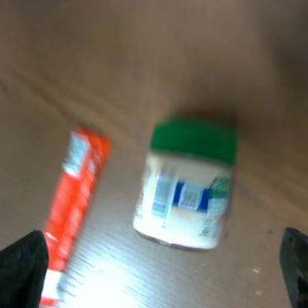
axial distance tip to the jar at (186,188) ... 8.5 centimeters
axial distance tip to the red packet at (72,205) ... 13.1 centimeters
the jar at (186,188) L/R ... right
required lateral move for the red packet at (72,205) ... left
